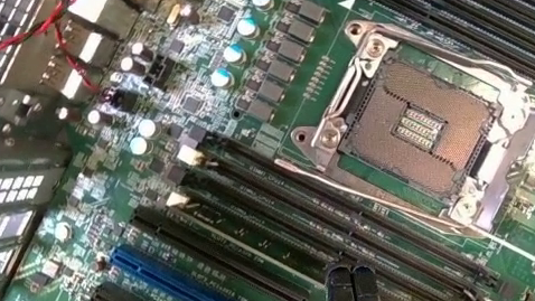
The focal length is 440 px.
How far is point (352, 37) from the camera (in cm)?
20.3
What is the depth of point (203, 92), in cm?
20.8
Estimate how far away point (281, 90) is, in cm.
20.0
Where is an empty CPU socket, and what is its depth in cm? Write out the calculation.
Pixel: (420, 121)
Edge pixels: (363, 100), (477, 156)
Apparent size = sqrt((477 - 363)^2 + (156 - 100)^2) = 127 px
Physical size: about 5.8 cm
Distance from the camera = focal length * physical size / apparent size = 440 * 5.8 / 127 = 20.1 cm
